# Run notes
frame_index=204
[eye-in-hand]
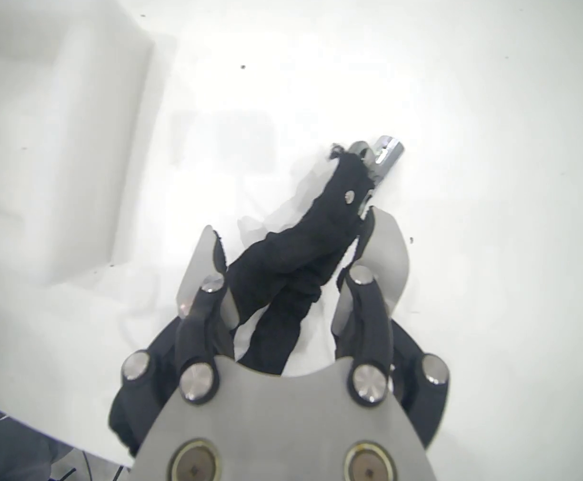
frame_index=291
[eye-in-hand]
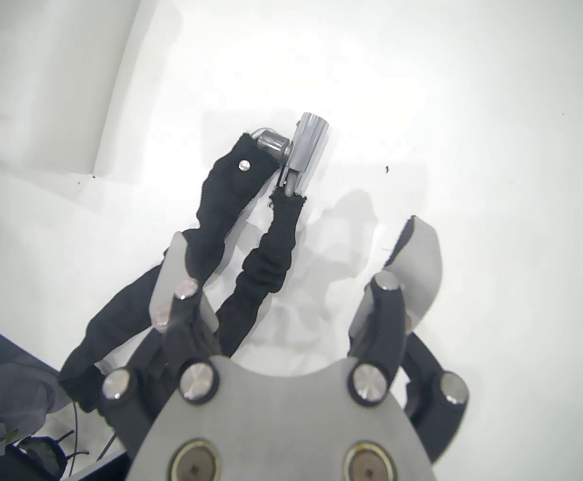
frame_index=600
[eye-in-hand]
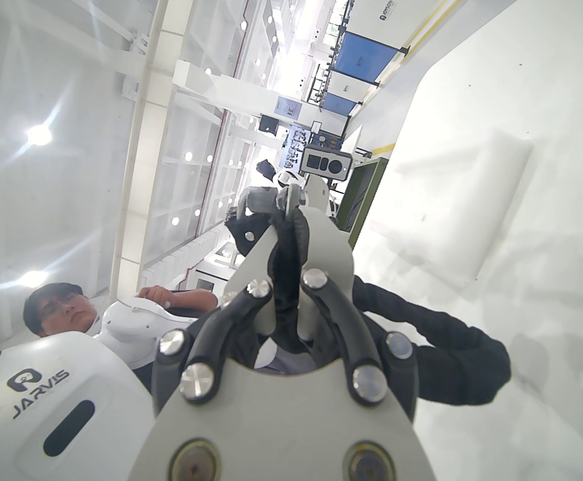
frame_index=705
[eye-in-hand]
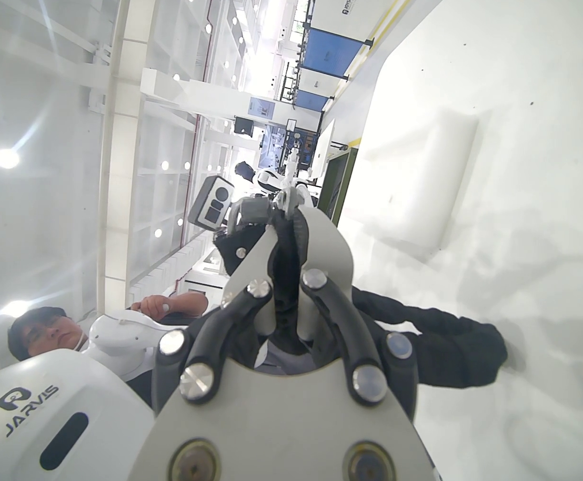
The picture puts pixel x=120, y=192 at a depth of 350.9 cm.
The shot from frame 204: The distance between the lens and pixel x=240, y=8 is 13.1 cm.
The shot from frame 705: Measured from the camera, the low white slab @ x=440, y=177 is 25.8 cm away.
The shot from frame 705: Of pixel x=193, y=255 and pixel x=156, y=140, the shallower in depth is pixel x=156, y=140.
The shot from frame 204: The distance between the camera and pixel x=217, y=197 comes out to 15.2 cm.
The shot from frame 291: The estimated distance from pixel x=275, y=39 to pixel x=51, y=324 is 29.8 cm.
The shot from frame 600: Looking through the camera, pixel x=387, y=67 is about 345.3 cm away.
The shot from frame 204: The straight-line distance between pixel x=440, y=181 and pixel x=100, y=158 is 21.5 cm.
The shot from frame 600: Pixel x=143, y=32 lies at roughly 305.0 cm from the camera.
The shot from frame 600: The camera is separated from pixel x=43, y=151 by 248.4 cm.
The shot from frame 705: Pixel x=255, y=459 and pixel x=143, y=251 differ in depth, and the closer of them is pixel x=255, y=459.
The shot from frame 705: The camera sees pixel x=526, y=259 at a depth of 17.7 cm.
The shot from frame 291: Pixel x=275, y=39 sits 13.9 cm from the camera.
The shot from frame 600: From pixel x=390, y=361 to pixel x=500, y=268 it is 24.6 cm.
